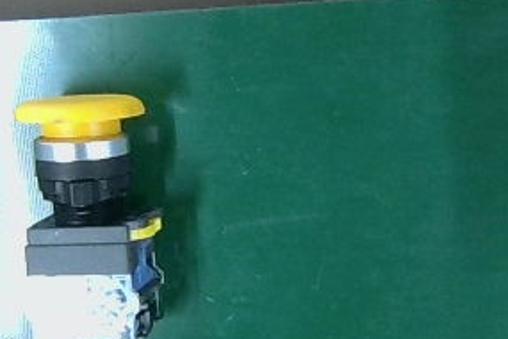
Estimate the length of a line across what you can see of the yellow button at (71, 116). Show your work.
True size ≈ 3.6 cm
Opposite edges: (16, 116), (134, 116)
Size in pixels = 134 - 16 = 118 px
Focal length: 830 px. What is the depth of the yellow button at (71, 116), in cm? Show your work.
Distance from the camera = focal length × true size / size in pixels = 830 × 3.6 / 118 = 25.3 cm
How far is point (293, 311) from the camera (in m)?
0.279
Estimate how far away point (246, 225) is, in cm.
27.8
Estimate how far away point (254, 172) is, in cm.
27.7
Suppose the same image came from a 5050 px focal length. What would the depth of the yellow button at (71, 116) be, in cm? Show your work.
Distance from the camera = focal length × true size / size in pixels = 5050 × 3.6 / 118 = 154.1 cm
